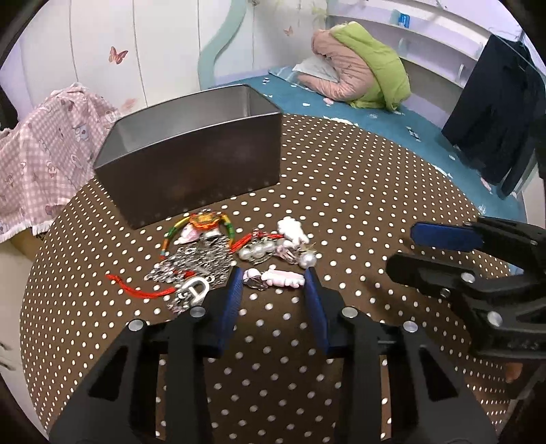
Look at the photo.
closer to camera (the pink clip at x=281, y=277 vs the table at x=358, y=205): pink clip
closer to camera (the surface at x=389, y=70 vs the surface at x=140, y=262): surface at x=140, y=262
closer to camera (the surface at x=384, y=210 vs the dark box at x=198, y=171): dark box at x=198, y=171
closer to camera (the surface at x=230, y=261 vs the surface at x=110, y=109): surface at x=230, y=261
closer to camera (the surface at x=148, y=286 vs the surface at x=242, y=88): surface at x=148, y=286
